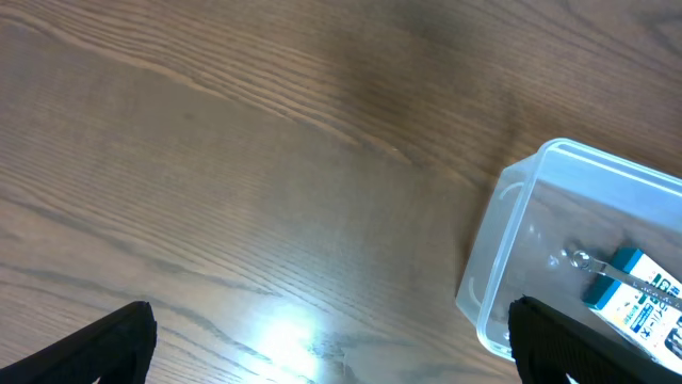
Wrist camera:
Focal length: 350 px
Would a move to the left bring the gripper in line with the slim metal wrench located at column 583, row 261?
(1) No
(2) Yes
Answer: 1
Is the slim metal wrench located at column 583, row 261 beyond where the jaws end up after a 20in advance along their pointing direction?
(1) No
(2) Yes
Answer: 1
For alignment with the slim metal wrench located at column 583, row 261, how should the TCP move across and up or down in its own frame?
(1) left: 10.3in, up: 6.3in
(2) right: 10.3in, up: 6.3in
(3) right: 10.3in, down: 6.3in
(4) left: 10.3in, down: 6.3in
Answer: 3
